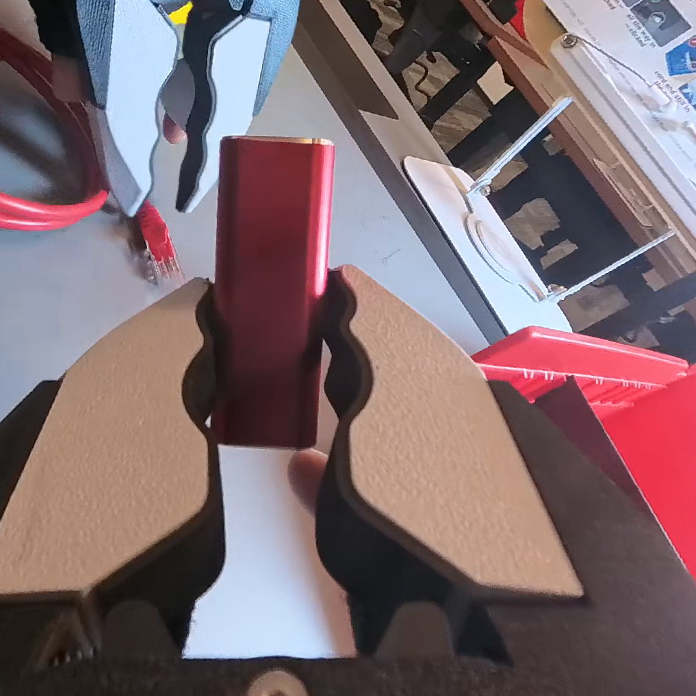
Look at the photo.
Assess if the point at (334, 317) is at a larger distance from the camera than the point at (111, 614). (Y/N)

Y.

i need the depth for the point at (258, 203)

10.6 centimeters.

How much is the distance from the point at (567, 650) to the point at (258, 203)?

8.4 centimeters.

